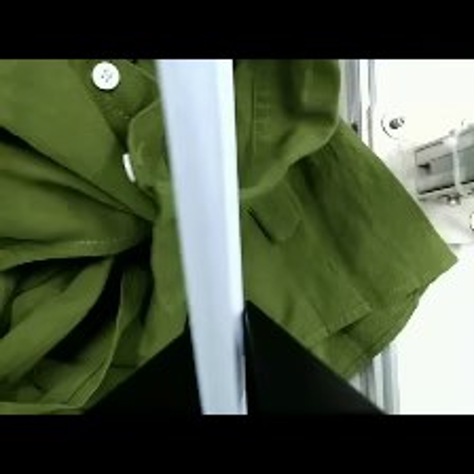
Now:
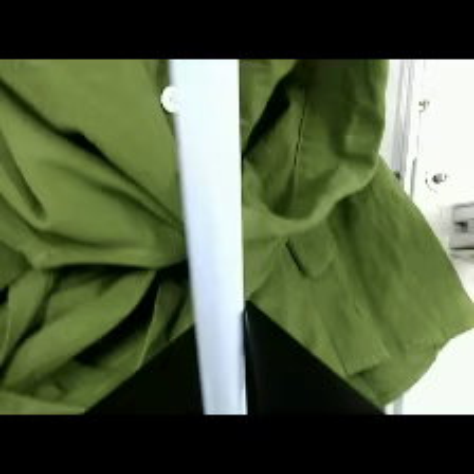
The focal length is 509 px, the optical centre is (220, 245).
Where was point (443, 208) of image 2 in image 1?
[404, 153]
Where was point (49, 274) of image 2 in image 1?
[7, 276]
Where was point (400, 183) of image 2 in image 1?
[358, 134]
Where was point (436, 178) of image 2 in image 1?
[394, 124]
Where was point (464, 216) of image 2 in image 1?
[426, 158]
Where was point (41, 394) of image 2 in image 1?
[20, 396]
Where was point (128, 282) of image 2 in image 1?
[89, 274]
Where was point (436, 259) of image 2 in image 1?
[404, 205]
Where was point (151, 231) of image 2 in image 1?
[99, 219]
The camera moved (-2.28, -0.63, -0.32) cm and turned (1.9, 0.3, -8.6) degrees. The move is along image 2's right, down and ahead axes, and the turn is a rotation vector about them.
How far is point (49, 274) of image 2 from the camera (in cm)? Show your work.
In image 1: (7, 276)
Lens distortion: small
Without the rotation = (7, 276) rotated by (-1.9, -0.3, 8.6) degrees = (0, 260)
Parallax in x = 0 - 49 = -49 px
Pixels from centre = 0 - 220 = -220 px
Depth = (focal length * move right - pixels from centre * move ahead) / parallax = (509 * (-2.28) - (-220) * (-0.32)) / (-49) = (-1160.52 - 70.4) / (-49) = -1230.92 / (-49) = 25.1 cm
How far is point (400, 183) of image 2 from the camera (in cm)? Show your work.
In image 1: (358, 134)
Lens distortion: small
Without the rotation = (358, 134) rotated by (-1.9, -0.3, 8.6) degrees = (368, 173)
Parallax in x = 368 - 400 = -32 px
Pixels from centre = 368 - 220 = 148 px
Depth = (focal length * move right - pixels from centre * move ahead) / parallax = (509 * (-2.28) - 148 * (-0.32)) / (-32) = (-1160.52 - (-47.36)) / (-32) = -1113.16 / (-32) = 34.8 cm
